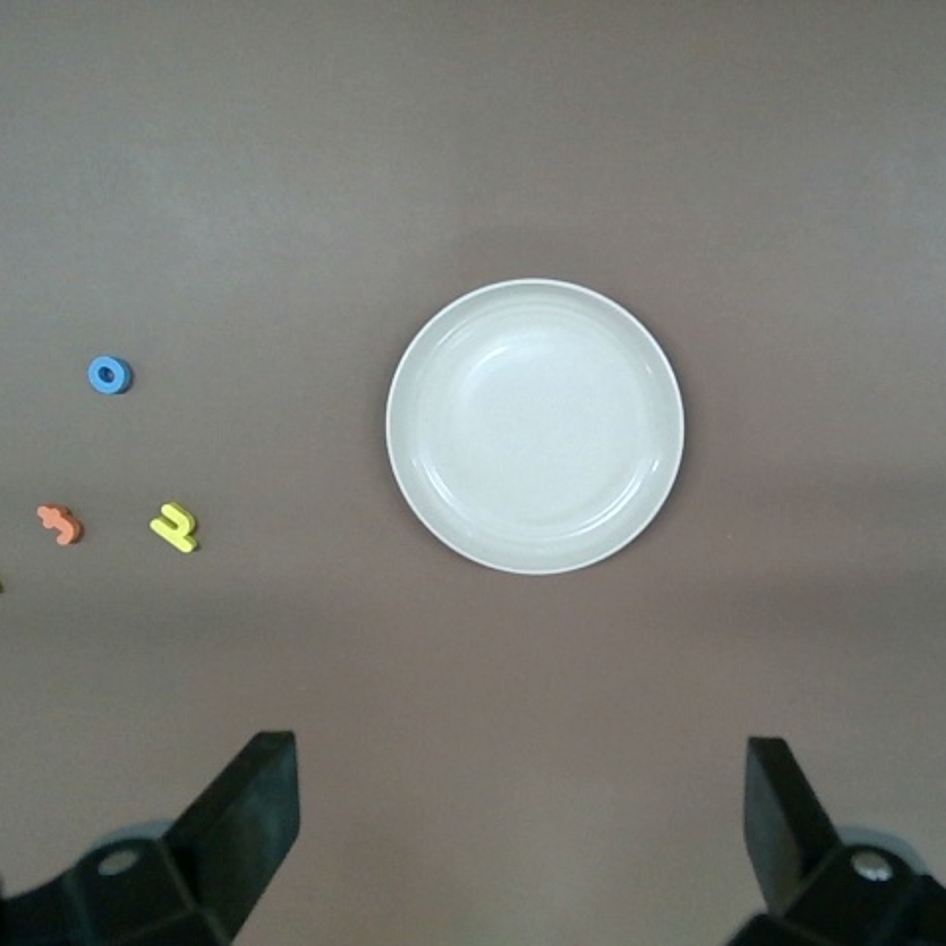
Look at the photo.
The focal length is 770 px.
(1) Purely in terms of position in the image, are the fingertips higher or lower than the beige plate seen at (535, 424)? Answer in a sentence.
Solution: The fingertips are lower in the image.
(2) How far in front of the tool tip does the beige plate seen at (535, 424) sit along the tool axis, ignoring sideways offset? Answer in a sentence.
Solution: The fingertips would draw even with the beige plate seen at (535, 424) after a forward move of 37 centimeters.
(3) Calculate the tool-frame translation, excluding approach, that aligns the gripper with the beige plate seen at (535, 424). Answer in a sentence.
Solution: Aligning the claw with the beige plate seen at (535, 424) in the gripper's frame takes 2 centimeters to the left and 5 centimeters up.
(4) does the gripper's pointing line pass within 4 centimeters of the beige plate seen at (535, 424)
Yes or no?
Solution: no
